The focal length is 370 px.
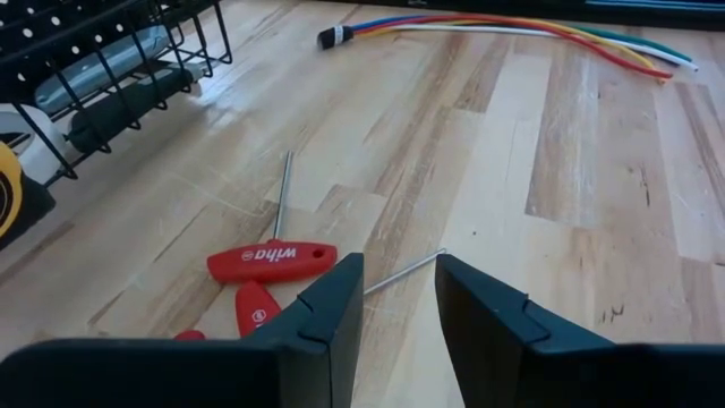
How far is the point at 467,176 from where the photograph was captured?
0.899 feet

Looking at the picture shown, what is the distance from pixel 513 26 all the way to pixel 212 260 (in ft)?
1.407

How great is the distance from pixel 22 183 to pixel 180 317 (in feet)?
0.342

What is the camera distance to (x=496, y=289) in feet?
0.259

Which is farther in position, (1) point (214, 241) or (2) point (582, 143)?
(2) point (582, 143)

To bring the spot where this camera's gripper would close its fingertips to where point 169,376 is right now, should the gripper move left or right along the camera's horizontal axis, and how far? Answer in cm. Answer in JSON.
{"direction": "left", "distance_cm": 2.9}

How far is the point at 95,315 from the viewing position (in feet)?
0.708

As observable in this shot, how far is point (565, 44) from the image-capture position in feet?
1.317

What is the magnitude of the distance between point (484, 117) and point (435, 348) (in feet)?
0.699

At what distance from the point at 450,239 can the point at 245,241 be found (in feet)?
0.445

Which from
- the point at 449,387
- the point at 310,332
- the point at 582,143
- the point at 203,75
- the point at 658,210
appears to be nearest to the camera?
the point at 310,332

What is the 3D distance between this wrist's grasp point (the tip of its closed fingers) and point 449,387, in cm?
10.1

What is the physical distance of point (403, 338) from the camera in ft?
0.639

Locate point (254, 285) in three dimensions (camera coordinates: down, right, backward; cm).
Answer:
(4.4, -6.4, -21.0)

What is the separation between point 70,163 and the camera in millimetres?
265

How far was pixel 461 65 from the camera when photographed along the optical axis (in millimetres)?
388

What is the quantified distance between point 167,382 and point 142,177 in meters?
0.314

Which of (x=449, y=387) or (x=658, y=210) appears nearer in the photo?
(x=449, y=387)

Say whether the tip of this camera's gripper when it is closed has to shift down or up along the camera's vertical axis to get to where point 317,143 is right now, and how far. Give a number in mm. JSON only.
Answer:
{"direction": "up", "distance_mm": 74}

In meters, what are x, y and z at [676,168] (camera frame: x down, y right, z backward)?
(-0.029, 0.227, -0.265)

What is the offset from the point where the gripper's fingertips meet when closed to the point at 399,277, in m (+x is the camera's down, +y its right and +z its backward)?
(0.023, 0.010, -0.111)

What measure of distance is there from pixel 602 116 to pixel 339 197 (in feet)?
0.781

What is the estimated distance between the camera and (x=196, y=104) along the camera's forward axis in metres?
0.371

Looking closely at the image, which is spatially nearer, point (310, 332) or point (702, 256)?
point (310, 332)

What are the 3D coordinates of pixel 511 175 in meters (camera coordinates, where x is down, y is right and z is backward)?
(-0.024, 0.108, -0.272)

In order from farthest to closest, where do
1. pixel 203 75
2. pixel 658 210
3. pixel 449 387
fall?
pixel 203 75 > pixel 658 210 > pixel 449 387

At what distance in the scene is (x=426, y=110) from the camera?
0.335 meters
